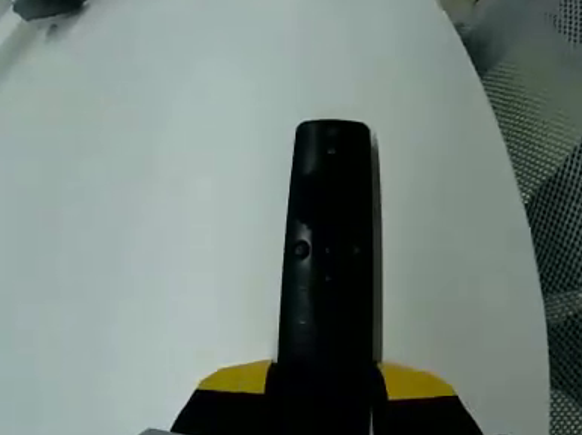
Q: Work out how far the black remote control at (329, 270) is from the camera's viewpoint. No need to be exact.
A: 12 cm.
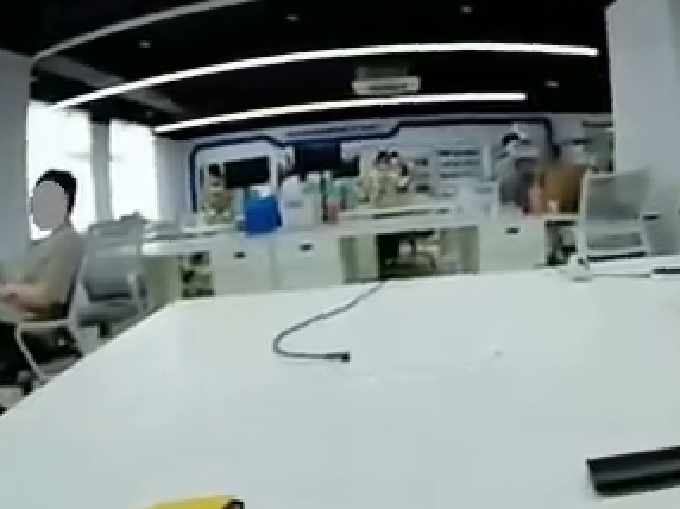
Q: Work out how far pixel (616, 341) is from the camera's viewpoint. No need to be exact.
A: 59 cm.
